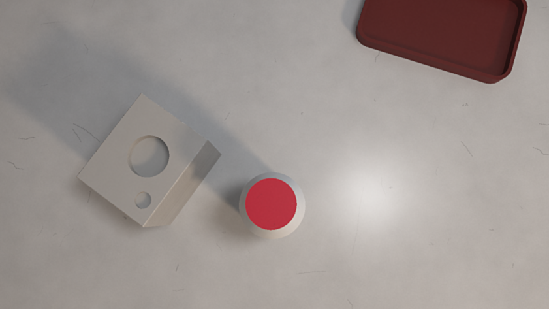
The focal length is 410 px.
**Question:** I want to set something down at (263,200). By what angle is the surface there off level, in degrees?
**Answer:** Roughly 0°

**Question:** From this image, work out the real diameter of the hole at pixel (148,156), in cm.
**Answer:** Roughly 2.9 centimetres

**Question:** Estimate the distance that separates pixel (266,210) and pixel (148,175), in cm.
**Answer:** Roughly 9.7 centimetres

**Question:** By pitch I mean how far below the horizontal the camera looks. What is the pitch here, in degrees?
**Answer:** Roughly 81°

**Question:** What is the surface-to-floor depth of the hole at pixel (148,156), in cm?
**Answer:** Roughly 0.8 centimetres

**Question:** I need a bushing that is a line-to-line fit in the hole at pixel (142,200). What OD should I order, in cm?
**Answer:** Roughly 1.1 centimetres

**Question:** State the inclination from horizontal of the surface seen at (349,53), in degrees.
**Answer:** Roughly 0°

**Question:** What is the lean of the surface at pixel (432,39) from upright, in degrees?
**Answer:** Roughly 90°

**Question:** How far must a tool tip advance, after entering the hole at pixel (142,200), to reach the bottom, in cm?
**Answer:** Roughly 0.3 centimetres

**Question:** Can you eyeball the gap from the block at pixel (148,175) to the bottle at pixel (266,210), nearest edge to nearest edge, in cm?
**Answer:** Roughly 4.0 centimetres

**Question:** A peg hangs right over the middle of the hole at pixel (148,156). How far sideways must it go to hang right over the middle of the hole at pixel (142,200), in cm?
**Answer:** Roughly 3.0 centimetres

